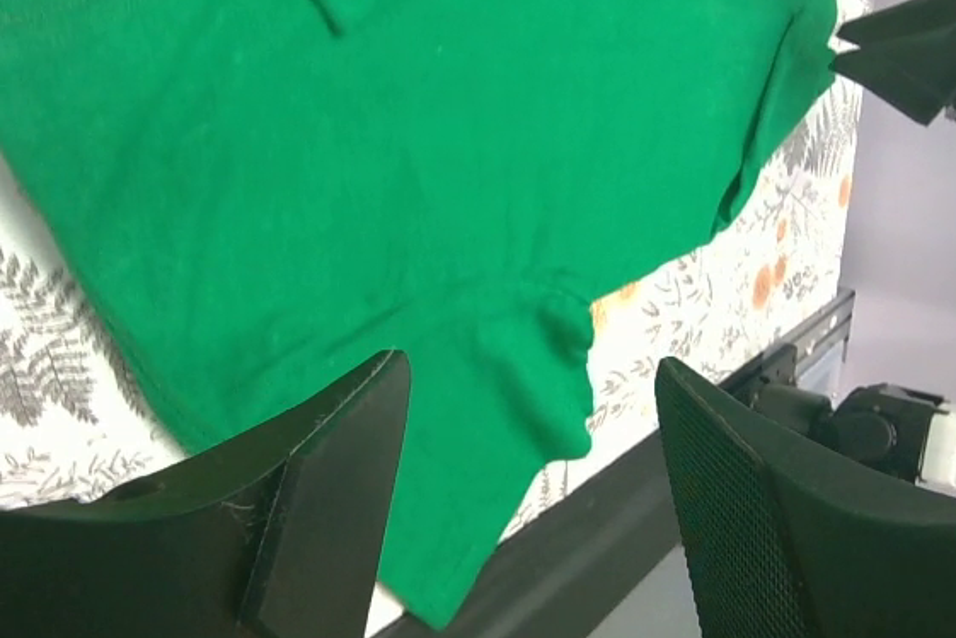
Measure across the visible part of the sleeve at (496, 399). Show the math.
Real span ≈ 14.4 cm
Opposite edges: (477, 573), (508, 291)
Apparent span = sqrt((508 - 477)^2 + (573 - 291)^2) = 284 px
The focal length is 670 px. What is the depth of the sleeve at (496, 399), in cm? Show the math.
Distance = focal length * real span / apparent span = 670 * 14.4 / 284 = 34.0 cm
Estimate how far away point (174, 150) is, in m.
0.189
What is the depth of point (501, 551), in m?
0.355
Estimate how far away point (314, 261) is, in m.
0.232
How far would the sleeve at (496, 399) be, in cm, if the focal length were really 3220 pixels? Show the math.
Distance = focal length * real span / apparent span = 3220 * 14.4 / 284 = 163.3 cm
